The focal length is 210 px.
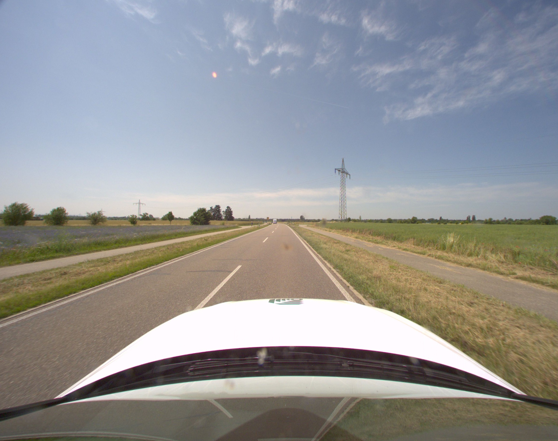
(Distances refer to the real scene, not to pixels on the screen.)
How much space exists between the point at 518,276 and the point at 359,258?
4614mm

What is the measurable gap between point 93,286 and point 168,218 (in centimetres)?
7127

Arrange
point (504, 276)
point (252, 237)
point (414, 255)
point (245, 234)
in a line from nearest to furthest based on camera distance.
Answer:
point (504, 276), point (414, 255), point (252, 237), point (245, 234)

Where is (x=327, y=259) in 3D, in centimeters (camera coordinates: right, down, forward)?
(168, 150, 780)

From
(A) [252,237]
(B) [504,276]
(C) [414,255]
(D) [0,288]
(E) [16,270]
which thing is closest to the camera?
(D) [0,288]

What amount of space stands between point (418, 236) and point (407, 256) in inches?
231

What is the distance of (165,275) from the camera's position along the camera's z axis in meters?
6.10

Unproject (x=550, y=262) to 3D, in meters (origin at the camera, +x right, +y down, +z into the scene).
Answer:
(8.89, 1.41, 6.93)

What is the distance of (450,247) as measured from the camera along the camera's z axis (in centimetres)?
1087

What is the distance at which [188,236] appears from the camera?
2416 cm

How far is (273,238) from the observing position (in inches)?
695

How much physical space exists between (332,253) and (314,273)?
2.94 metres

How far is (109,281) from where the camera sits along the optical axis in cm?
562

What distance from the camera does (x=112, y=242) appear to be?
14586 millimetres

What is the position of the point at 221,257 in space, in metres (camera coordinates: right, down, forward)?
(-2.63, 1.60, 8.91)

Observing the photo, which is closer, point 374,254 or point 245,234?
point 374,254

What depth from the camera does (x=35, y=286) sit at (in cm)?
533

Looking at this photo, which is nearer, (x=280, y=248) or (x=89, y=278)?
(x=89, y=278)

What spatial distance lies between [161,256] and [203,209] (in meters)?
69.8

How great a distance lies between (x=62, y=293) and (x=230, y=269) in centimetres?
378

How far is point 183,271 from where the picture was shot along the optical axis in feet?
21.2

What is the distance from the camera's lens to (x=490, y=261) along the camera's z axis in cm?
843

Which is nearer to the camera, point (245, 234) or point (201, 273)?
point (201, 273)
